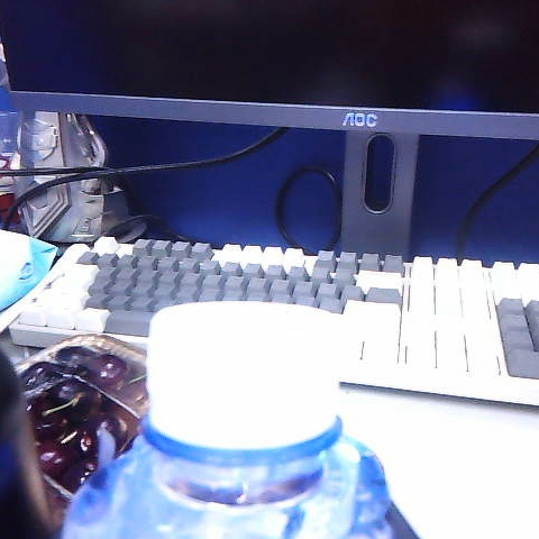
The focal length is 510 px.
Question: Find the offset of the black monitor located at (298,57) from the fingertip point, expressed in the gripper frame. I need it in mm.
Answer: 6 mm right, then 21 mm up, then 311 mm forward

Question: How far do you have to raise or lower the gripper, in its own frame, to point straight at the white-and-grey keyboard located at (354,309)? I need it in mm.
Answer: 143 mm down

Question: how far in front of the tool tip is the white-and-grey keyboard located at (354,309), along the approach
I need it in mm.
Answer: Approximately 247 mm

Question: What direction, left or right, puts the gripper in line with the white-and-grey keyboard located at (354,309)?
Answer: Right

